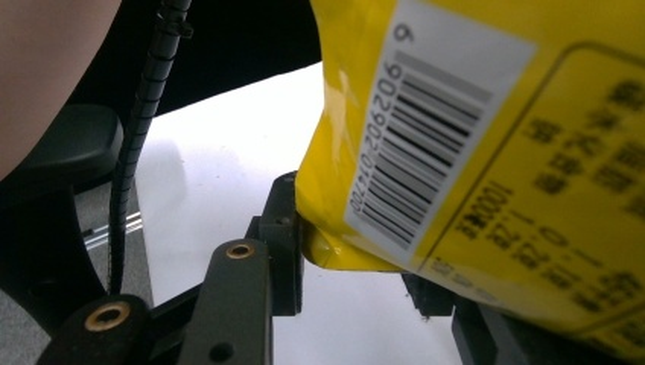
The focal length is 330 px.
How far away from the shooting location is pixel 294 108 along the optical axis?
0.35 metres

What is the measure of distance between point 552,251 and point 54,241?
32.8 cm

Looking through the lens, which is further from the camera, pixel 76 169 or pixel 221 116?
pixel 221 116

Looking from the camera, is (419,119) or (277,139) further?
(277,139)

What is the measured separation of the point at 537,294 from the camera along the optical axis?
5.1 cm

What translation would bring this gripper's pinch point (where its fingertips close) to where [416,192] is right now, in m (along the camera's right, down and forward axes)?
(0.007, -0.005, -0.056)

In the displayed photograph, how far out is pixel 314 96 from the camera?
359mm

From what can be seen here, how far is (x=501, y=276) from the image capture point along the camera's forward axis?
2.10 inches

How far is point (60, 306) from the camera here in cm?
29.6

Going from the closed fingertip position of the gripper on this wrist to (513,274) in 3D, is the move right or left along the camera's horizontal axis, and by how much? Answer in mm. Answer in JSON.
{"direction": "right", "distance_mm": 21}

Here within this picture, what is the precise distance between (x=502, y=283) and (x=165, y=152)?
0.33 m

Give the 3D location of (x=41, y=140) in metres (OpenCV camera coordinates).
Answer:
(-0.181, -0.027, 0.212)

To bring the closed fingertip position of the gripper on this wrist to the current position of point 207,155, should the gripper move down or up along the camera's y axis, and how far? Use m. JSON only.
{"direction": "up", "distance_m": 0.031}

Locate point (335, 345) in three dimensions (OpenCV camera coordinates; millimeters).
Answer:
(7, 90, 180)

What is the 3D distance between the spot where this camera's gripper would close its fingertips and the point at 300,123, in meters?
0.23

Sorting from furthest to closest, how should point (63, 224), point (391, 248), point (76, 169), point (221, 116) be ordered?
point (221, 116), point (63, 224), point (76, 169), point (391, 248)

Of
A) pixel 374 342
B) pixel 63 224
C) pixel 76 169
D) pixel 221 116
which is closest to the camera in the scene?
pixel 374 342

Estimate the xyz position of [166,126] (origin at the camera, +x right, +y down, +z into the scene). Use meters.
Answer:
(-0.166, -0.059, 0.352)

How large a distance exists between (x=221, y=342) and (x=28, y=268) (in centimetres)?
30.8

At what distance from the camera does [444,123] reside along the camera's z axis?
4.7 cm

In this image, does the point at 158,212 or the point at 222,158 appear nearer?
the point at 158,212

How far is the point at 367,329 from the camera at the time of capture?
0.18 m

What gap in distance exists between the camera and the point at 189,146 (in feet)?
1.06

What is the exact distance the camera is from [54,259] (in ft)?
0.89

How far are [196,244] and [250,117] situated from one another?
0.508 ft

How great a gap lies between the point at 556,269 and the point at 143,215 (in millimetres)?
286

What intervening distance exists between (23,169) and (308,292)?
0.18 metres
